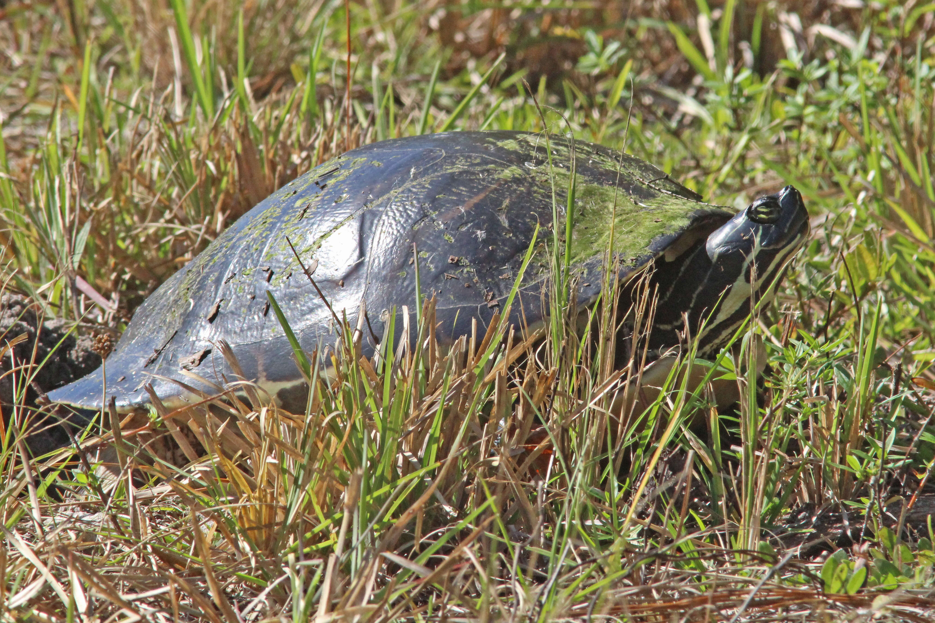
The distance between the lens and pixel (278, 355) is 460 mm.
The distance between the lens and the turtle shell is 462 mm.
The distance between the lens and pixel (536, 279) is 451 mm.
The distance between the lens and pixel (291, 508) is 381 mm.
The distance between the lens and pixel (252, 521) is 389 mm.
Taking depth into account, the turtle shell at (382, 248) and pixel (291, 508) are 126 mm apart.
From pixel (252, 521) to pixel (536, 279) it is 148 mm.
